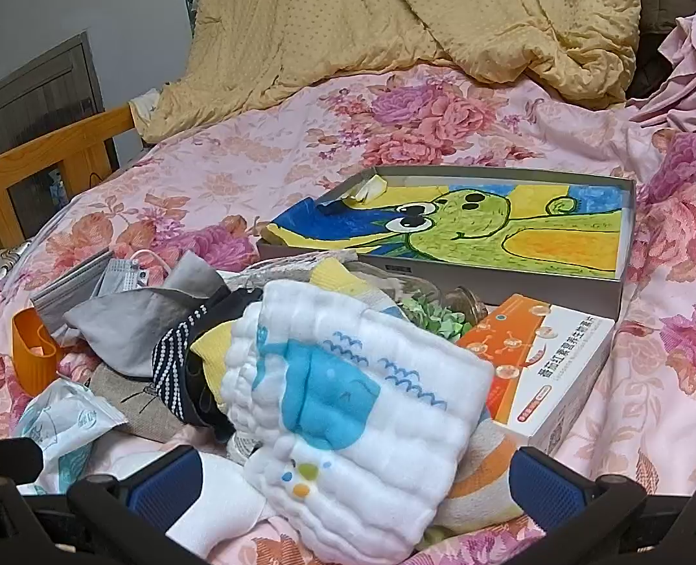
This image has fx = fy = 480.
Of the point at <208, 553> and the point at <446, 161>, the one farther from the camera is the point at <446, 161>.
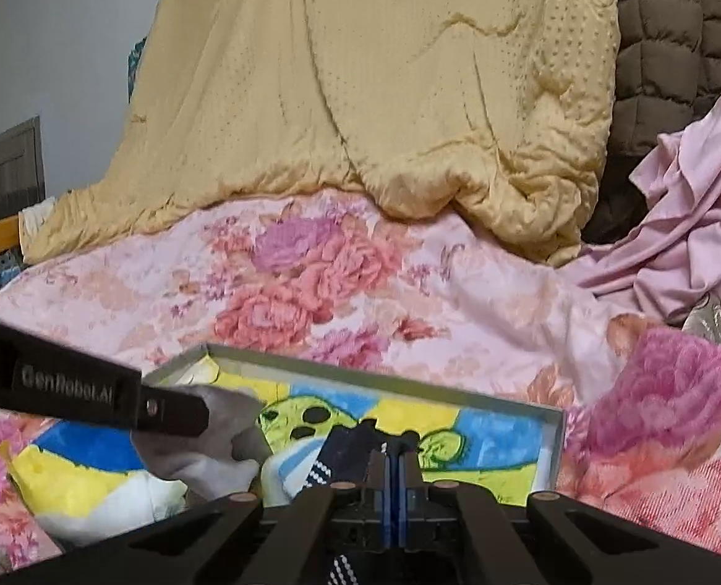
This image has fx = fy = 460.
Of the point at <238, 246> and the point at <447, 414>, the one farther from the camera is the point at <238, 246>.
